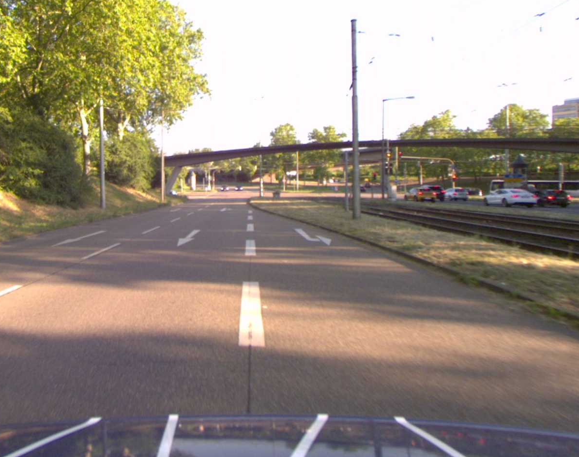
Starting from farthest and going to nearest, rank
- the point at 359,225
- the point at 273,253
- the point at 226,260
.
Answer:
the point at 359,225
the point at 273,253
the point at 226,260

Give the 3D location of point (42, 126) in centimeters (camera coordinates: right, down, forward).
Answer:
(-1546, -637, 2440)

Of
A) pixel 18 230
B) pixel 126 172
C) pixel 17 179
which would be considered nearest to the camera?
pixel 18 230

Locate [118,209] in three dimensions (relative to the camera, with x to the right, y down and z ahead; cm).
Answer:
(-1247, -132, 2992)

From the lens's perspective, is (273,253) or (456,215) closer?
(273,253)

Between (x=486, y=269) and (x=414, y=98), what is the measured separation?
40.5 meters

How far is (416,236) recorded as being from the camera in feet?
46.7

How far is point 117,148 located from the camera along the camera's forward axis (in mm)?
42699

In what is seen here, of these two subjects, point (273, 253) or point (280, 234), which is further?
point (280, 234)

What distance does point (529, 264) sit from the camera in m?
9.61

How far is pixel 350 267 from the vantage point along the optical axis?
9.92m

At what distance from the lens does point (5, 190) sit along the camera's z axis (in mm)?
20757

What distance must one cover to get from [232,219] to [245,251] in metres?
12.1

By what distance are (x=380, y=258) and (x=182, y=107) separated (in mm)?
40705

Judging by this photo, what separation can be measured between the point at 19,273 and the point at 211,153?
4839 cm

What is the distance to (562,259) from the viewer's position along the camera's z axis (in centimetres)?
1099

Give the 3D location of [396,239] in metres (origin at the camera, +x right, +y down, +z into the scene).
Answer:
(2.70, 0.24, 13.45)

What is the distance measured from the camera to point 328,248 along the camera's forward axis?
1282 cm

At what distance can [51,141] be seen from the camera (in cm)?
2336

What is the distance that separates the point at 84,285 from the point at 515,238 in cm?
1296

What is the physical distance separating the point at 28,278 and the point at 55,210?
16.7 metres

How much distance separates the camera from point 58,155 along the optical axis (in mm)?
23448

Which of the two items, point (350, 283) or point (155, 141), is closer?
point (350, 283)
